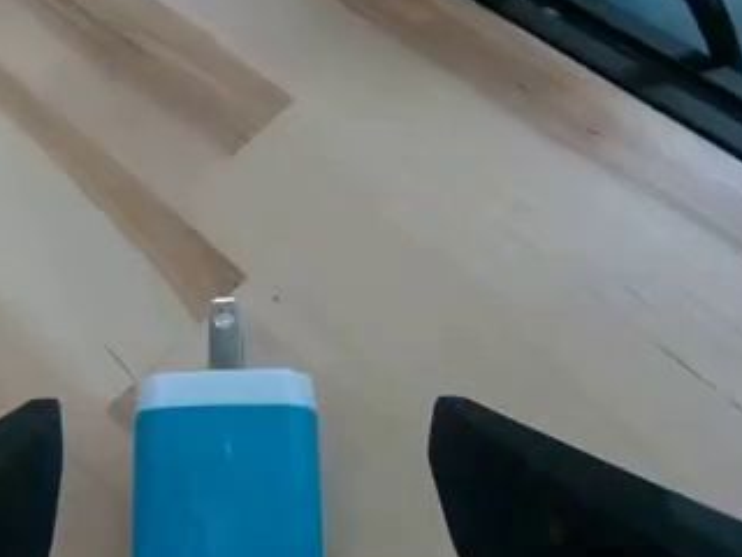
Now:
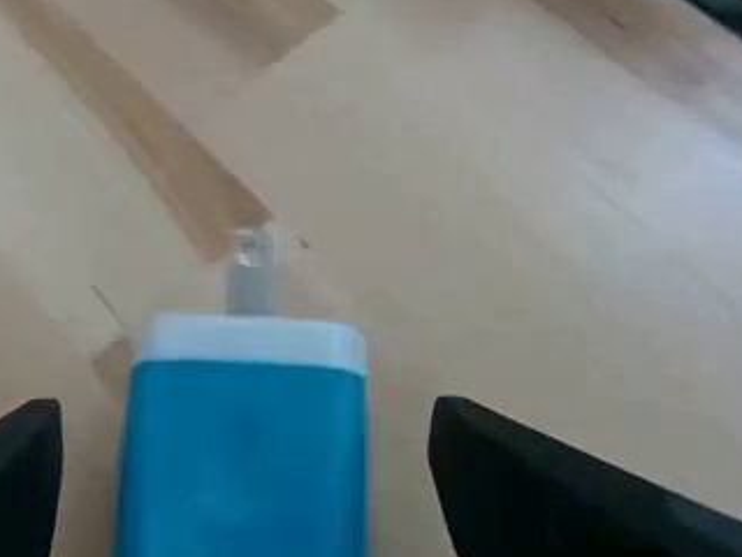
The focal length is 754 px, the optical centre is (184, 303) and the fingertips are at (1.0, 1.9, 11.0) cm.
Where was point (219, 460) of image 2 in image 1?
[206, 482]
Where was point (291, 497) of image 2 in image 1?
[261, 506]
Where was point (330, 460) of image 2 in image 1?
[290, 476]
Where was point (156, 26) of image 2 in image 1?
[142, 124]
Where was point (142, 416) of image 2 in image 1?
[146, 451]
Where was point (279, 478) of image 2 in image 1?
[252, 492]
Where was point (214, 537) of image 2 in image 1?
[205, 538]
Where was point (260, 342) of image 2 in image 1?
[233, 389]
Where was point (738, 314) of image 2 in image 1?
[634, 329]
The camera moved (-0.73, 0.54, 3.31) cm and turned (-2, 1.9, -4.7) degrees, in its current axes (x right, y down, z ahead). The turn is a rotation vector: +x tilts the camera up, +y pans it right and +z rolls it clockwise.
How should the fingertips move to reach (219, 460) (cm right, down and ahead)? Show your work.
In image 1: (206, 482)
Lens distortion: small
Corrected for the turn = (206, 482) rotated by (2, -1.9, 4.7) degrees = (167, 455)
Parallax in x = 167 - 219 = -52 px
Pixels from centre = 167 - 184 = -17 px
Depth = (focal length * move right - pixels from centre * move ahead) / parallax = (754 * (-0.73) - (-17) * 3.31) / (-52) = (-550.42 - (-56.27)) / (-52) = -494.15 / (-52) = 9.5 cm
Right of the camera = (x - centre x) * depth / focal length = (219 - 184) * 9.5 / 754 = 0.4 cm
Down from the camera = (y - centre y) * depth / focal length = (460 - 303) * 9.5 / 754 = 2.0 cm
Offset = (right, down, depth) - fingertips = (0.4, 2.0, 9.5) - (1.0, 1.9, 11.0) = (-0.6, 0.1, -1.5) cm
Between the fingers? yes
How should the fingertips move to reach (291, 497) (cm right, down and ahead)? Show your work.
In image 1: (261, 506)
Lens distortion: small
Corrected for the turn = (261, 506) rotated by (2, -1.9, 4.7) degrees = (220, 482)
Parallax in x = 220 - 291 = -71 px
Pixels from centre = 220 - 184 = 36 px
Depth = (focal length * move right - pixels from centre * move ahead) / parallax = (754 * (-0.73) - 36 * 3.31) / (-71) = (-550.42 - 119.16) / (-71) = -669.58 / (-71) = 9.4 cm
Right of the camera = (x - centre x) * depth / focal length = (291 - 184) * 9.4 / 754 = 1.3 cm
Down from the camera = (y - centre y) * depth / focal length = (497 - 303) * 9.4 / 754 = 2.4 cm
Offset = (right, down, depth) - fingertips = (1.3, 2.4, 9.4) - (1.0, 1.9, 11.0) = (0.3, 0.5, -1.6) cm
Between the fingers? yes
